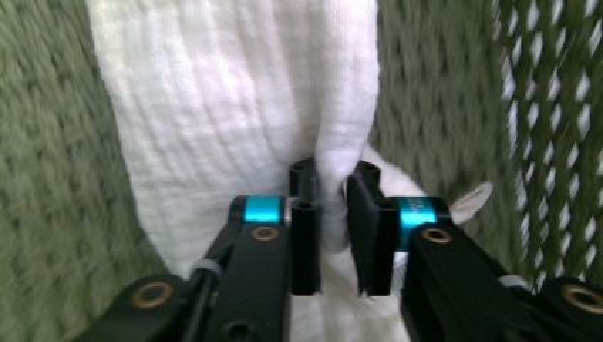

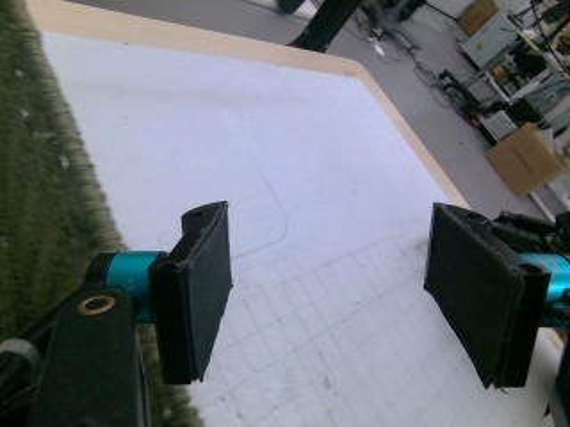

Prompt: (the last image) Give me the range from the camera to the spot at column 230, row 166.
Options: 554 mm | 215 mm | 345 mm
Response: 345 mm

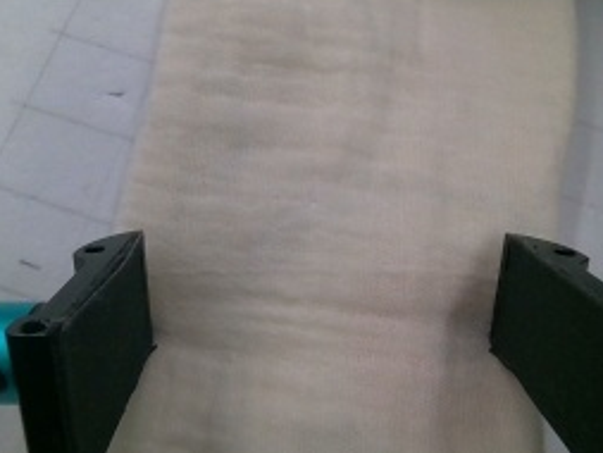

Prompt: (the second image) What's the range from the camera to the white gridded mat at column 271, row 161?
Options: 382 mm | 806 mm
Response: 382 mm

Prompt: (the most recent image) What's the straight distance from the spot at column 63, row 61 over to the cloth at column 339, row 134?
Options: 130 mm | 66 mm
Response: 66 mm

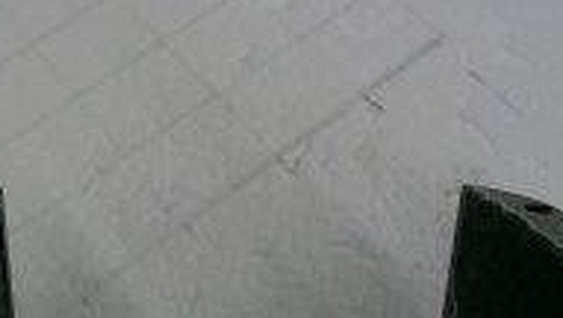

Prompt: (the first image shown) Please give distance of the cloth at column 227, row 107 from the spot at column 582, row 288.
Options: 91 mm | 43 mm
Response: 91 mm

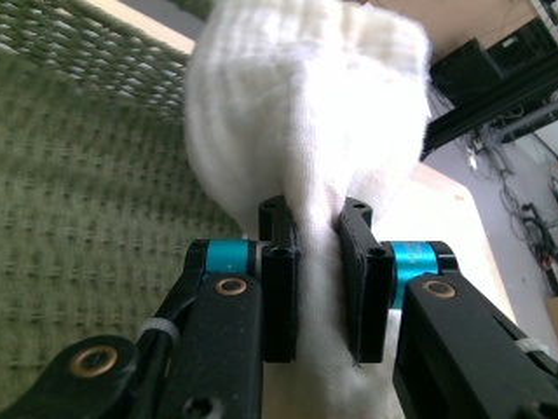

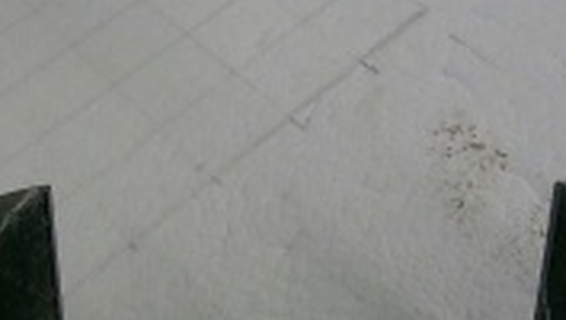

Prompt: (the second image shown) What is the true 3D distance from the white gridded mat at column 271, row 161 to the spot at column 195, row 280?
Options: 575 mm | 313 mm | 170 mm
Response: 313 mm

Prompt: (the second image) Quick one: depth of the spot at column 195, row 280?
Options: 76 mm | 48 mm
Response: 76 mm

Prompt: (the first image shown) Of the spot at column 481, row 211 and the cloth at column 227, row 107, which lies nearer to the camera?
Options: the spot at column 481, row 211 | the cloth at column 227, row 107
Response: the cloth at column 227, row 107

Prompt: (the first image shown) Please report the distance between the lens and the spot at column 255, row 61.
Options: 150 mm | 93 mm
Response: 93 mm

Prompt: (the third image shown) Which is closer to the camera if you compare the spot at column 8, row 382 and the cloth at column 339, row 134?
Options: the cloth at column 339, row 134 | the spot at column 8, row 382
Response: the spot at column 8, row 382

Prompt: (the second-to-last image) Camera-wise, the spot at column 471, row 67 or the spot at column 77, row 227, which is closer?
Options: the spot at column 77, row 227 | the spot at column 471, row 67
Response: the spot at column 77, row 227

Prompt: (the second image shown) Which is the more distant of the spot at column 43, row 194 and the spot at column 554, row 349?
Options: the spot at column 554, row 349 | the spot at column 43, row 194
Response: the spot at column 554, row 349

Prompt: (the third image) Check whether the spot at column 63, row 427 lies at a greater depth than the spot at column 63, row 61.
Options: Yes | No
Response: No

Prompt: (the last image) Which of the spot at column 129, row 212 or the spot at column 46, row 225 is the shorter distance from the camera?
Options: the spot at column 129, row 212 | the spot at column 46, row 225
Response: the spot at column 46, row 225

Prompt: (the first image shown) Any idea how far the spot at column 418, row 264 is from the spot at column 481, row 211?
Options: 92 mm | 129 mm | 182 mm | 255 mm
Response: 92 mm

